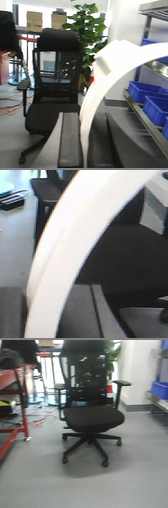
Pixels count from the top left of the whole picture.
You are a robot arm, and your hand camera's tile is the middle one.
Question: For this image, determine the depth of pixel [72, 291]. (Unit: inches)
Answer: It's 4.1 in away.

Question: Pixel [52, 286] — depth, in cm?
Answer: Maybe 8.8 cm.

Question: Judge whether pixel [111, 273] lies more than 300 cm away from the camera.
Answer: no

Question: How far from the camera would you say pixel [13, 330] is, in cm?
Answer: Roughly 8.9 cm.

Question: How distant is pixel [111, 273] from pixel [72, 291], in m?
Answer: My estimate is 1.280 m.

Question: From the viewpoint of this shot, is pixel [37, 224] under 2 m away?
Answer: yes

